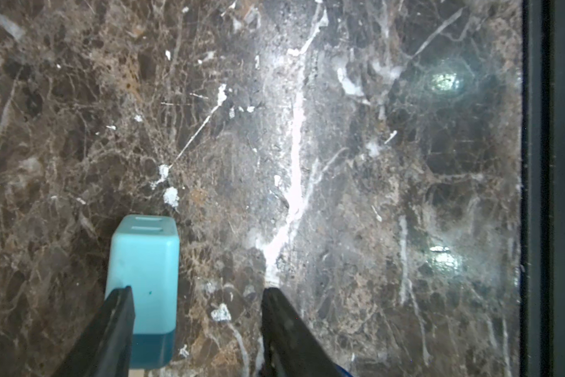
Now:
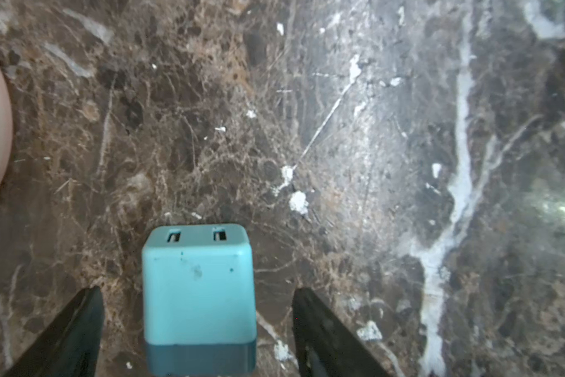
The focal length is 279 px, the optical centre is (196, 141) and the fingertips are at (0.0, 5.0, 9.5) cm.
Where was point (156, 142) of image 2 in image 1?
[52, 132]
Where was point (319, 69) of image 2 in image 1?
[195, 91]
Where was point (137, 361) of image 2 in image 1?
[4, 341]
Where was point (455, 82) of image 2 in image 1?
[292, 116]
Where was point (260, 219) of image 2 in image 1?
[137, 208]
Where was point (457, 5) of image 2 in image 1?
[295, 61]
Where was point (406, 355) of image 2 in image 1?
[249, 335]
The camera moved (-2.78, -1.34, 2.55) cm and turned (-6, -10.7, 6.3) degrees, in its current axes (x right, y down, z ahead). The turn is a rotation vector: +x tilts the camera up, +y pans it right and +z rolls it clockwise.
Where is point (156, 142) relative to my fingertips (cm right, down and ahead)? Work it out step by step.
In image 1: (52, 132)
Lens distortion: small
Corrected for the turn = (52, 132) rotated by (6, 10.7, -6.3) degrees = (111, 116)
Shift in x = 111 − 156 = -45 px
Pixels from centre = 111 − 196 = -85 px
Depth = (focal length × move right − pixels from centre × move ahead) ÷ shift = (279 × (-2.78) − (-85) × 2.55) ÷ (-45) = (-775.62 − (-216.75)) ÷ (-45) = -558.87 ÷ (-45) = 12.4 cm
Right of the camera = (x − centre x) × depth ÷ focal length = (156 − 196) × 12.4 ÷ 279 = -1.8 cm
Down from the camera = (y − centre y) × depth ÷ focal length = (142 − 141) × 12.4 ÷ 279 = 0.0 cm
From the fingertips = (right, down, depth) − fingertips = (-1.8, 0.0, 12.4) − (0.0, 5.0, 9.5) = (-1.8, -5.0, 2.9) cm
Would closing now pinch that exact spot? no
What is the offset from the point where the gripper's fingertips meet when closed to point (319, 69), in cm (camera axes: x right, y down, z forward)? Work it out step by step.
In image 1: (195, 91)
Lens distortion: small
Corrected for the turn = (195, 91) rotated by (6, 10.7, -6.3) degrees = (241, 57)
Shift in x = 241 − 319 = -78 px
Pixels from centre = 241 − 196 = 45 px
Depth = (focal length × move right − pixels from centre × move ahead) ÷ shift = (279 × (-2.78) − 45 × 2.55) ÷ (-78) = (-775.62 − 114.75) ÷ (-78) = -890.37 ÷ (-78) = 11.4 cm
Right of the camera ≈ 5.1 cm
Down from the camera ≈ -2.8 cm
From the fingertips = (right, down, depth) − fingertips = (5.1, -2.8, 11.4) − (0.0, 5.0, 9.5) = (5.1, -7.8, 1.9) cm
Would closing now pinch that exact spot? no
